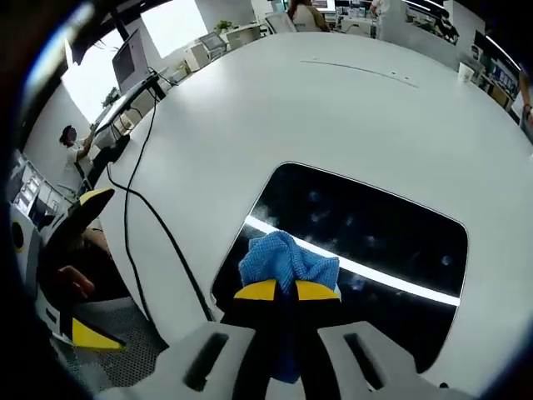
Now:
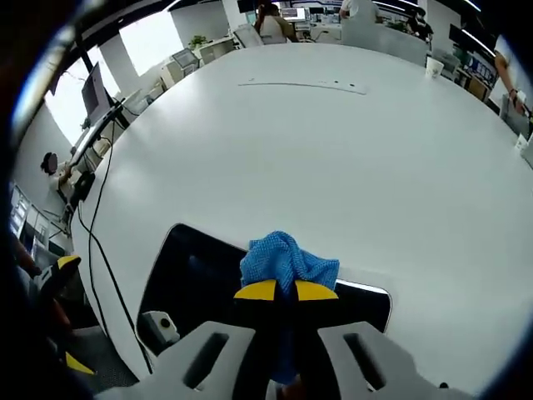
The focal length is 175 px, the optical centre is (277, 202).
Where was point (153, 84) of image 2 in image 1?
[177, 66]
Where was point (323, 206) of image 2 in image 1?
[410, 158]
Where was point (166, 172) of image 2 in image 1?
[243, 121]
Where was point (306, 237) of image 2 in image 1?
[405, 178]
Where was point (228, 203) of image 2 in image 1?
[333, 147]
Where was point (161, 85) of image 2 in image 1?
[185, 68]
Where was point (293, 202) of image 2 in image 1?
[389, 152]
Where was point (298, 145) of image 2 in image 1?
[378, 113]
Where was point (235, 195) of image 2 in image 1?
[338, 141]
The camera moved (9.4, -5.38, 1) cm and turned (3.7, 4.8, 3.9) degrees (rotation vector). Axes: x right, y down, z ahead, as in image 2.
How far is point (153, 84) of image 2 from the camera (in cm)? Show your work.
In image 1: (177, 66)
Lens distortion: too large to triangulate
Depth ≈ 271.3 cm
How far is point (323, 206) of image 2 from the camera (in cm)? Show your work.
In image 1: (410, 158)
Lens distortion: too large to triangulate
Depth ≈ 16.1 cm
